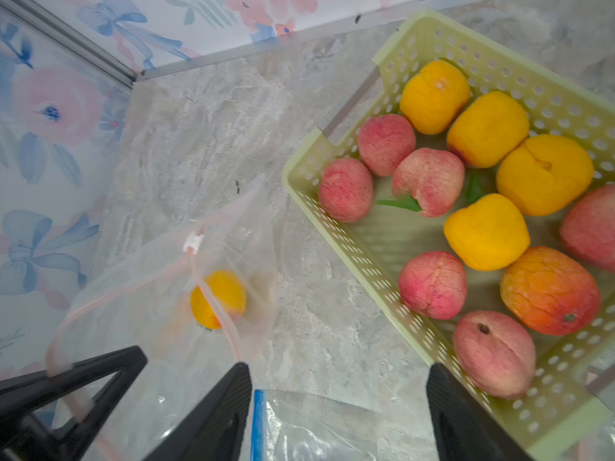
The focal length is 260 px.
Would telling the robot to swing its gripper rightward in the camera frame send it toward it or away from it, with respect to the yellow fruit at [435, 95]?
[A] toward it
[B] away from it
A
If a loop walks image rows from top to bottom, which of the yellow fruit at [435, 95] or the orange-red peach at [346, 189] does it hit last?
[A] the orange-red peach
[B] the yellow fruit
A
In an unaltered print of this photo, which half, right or left, should you tell a friend to check for the yellow fruit at [435, 95]?
[A] right
[B] left
A
